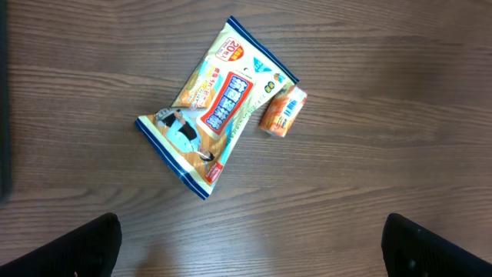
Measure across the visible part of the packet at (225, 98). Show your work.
Real size ≈ 22.2 cm
Edge pixels: (167, 163), (269, 51)
Size in pixels = sqrt((269 - 167)^2 + (163 - 51)^2) = 151 px
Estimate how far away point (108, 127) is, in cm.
34.7
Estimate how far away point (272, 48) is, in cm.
39.4
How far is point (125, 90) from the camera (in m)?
0.35
